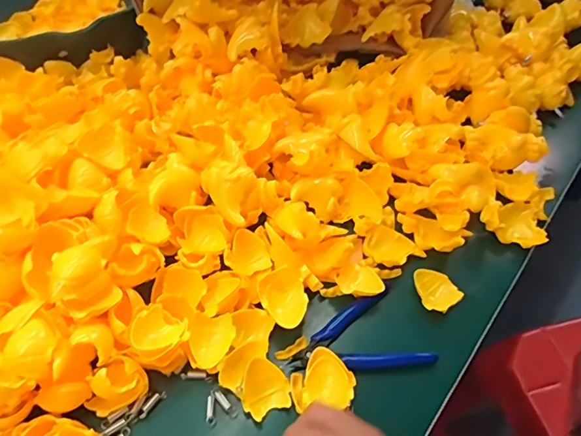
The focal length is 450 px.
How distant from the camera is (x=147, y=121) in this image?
1.658ft

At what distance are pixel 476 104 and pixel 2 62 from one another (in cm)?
59.8

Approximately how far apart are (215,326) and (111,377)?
0.089 m

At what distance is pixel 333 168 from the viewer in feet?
1.565

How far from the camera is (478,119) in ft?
1.900

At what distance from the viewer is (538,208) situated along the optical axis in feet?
1.594

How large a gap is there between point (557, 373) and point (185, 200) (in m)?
0.567

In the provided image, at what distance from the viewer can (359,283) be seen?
41.6 cm

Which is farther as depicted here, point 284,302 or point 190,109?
point 190,109

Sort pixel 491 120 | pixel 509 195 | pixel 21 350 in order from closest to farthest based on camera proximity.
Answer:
pixel 21 350 < pixel 509 195 < pixel 491 120

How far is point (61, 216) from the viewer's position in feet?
1.250

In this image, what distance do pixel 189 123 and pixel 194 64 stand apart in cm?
7.7

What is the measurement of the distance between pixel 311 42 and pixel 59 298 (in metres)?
0.445

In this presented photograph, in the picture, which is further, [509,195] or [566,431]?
[566,431]

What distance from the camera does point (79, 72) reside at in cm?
58.8

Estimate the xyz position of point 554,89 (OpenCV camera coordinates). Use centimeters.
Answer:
(34.6, -16.8, 58.5)

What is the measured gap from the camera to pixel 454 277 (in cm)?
43.2

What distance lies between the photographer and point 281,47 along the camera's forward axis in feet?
1.886

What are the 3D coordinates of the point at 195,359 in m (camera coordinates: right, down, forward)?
(-0.077, 0.115, 0.363)

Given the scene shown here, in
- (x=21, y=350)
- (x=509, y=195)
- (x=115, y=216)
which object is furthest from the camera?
(x=509, y=195)

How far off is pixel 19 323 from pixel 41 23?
1.780 ft

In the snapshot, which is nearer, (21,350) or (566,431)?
(21,350)

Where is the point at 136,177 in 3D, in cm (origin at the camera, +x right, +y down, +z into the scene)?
(-15.1, -4.0, 43.7)
